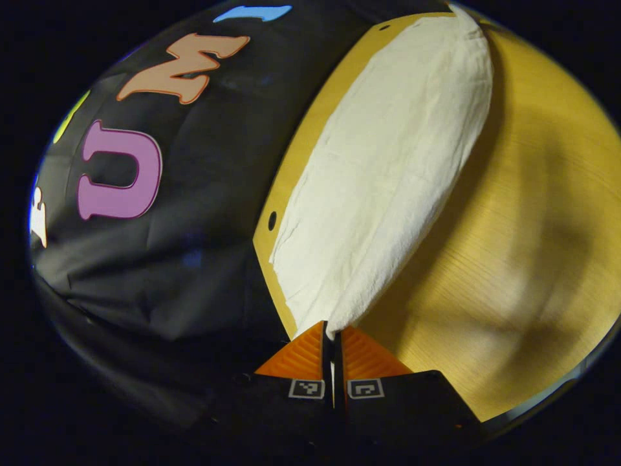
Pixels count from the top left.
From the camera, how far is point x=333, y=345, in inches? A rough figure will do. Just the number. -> 4
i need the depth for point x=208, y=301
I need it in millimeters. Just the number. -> 658
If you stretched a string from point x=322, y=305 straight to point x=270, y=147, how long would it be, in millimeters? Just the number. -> 547
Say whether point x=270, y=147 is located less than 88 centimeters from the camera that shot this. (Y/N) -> Y.
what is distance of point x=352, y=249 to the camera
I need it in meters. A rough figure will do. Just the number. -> 0.24
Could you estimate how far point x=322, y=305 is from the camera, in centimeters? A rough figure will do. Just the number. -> 27
